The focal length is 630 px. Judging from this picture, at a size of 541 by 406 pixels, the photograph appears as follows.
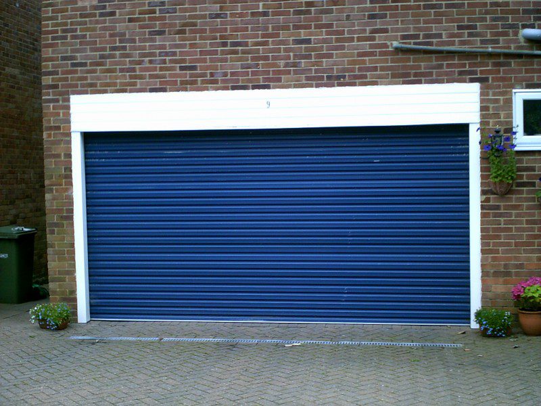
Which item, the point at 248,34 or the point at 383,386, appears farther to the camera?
the point at 248,34

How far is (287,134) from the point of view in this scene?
8391 mm

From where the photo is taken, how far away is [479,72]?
7.93 m

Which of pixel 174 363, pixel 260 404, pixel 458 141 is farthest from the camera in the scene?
pixel 458 141

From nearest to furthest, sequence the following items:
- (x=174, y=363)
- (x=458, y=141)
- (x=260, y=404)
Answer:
1. (x=260, y=404)
2. (x=174, y=363)
3. (x=458, y=141)

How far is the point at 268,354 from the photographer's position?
7145 millimetres

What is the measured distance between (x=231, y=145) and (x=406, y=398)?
13.7 ft

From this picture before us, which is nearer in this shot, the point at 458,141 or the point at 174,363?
the point at 174,363

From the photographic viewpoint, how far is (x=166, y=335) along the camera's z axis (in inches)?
317

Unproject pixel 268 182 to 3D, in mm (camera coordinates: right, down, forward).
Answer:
(-32, -278, 8492)

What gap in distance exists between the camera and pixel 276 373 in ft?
21.3

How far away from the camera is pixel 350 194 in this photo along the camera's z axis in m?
8.33

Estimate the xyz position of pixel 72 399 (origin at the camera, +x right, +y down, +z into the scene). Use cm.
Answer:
(-183, 182, 584)

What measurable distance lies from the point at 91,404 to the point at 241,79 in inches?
176

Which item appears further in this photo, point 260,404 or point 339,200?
point 339,200

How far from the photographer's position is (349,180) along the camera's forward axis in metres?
8.34

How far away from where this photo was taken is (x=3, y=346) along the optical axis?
7.67m

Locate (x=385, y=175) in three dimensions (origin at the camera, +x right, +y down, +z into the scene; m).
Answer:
(1.51, -0.36, 8.27)

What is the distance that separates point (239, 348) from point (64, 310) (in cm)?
258

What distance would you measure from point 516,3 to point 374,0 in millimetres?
1756

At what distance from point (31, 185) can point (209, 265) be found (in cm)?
504

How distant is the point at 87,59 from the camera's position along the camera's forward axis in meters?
8.55

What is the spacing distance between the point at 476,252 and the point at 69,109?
225 inches
